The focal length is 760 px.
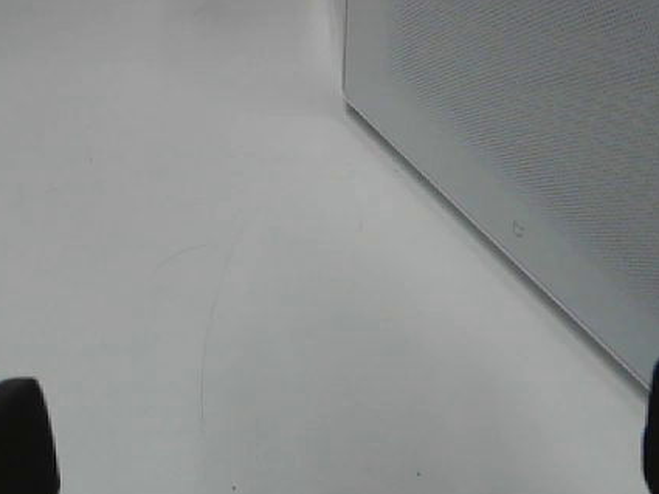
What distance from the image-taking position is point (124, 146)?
0.500m

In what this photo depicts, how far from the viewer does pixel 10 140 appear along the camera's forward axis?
0.506m

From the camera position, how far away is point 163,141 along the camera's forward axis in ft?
1.647

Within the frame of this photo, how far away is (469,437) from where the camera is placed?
0.362 m

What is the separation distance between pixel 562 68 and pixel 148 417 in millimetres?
252

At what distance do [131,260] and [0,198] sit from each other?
100 mm

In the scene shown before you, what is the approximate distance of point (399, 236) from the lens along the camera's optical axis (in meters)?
0.443

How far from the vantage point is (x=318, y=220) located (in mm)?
453

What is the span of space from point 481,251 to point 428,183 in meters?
0.064

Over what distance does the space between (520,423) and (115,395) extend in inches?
7.79

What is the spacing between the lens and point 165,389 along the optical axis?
0.383 m

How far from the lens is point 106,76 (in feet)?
1.794

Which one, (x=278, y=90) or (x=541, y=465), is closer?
(x=541, y=465)

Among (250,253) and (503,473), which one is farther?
(250,253)

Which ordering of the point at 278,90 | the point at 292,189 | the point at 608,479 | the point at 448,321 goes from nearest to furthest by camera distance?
1. the point at 608,479
2. the point at 448,321
3. the point at 292,189
4. the point at 278,90

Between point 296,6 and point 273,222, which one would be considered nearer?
point 273,222

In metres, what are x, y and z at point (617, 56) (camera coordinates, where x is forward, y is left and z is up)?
(0.305, -0.115, 0.076)

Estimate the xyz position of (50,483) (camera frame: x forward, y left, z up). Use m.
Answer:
(0.122, 0.044, -0.037)

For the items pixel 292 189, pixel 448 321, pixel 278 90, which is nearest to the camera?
pixel 448 321

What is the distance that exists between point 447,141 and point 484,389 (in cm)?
14.4

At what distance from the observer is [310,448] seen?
36.1cm

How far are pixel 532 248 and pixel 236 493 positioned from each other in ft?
0.654

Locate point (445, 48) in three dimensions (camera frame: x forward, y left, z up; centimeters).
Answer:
(39.9, -6.1, 10.4)
